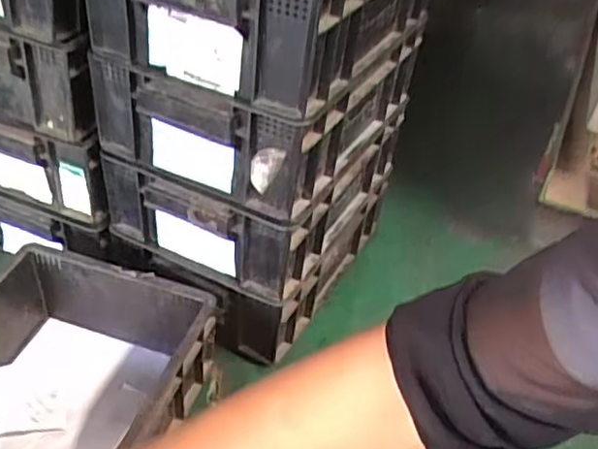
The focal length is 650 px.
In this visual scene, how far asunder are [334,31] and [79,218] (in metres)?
0.402

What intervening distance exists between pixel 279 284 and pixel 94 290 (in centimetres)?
22.1

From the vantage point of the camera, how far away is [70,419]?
0.689 meters

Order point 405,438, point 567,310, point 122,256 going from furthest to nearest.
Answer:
point 122,256 > point 405,438 > point 567,310

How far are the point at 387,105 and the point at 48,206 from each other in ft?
1.431

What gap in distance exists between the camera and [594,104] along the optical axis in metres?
0.869

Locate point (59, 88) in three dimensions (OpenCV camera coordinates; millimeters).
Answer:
(-253, -143, 670)

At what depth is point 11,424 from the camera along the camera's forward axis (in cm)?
64.4

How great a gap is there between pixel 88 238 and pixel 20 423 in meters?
0.239

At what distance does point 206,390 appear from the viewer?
0.740 m

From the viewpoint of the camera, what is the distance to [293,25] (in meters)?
0.541

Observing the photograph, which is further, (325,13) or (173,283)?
(173,283)

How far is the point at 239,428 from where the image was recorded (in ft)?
1.166

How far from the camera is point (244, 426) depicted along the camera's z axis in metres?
0.355

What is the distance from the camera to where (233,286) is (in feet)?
2.356

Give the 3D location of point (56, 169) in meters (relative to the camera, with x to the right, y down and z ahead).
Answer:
(-0.283, -0.065, 0.738)

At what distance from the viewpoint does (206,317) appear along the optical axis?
0.680 meters

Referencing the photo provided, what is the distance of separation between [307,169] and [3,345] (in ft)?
1.327

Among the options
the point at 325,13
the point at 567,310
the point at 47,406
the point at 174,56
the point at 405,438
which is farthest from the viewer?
the point at 47,406

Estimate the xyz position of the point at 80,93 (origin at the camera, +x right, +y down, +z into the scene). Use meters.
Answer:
(-0.230, -0.138, 0.670)

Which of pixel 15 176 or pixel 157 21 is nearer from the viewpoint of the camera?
pixel 157 21

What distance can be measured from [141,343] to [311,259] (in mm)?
233
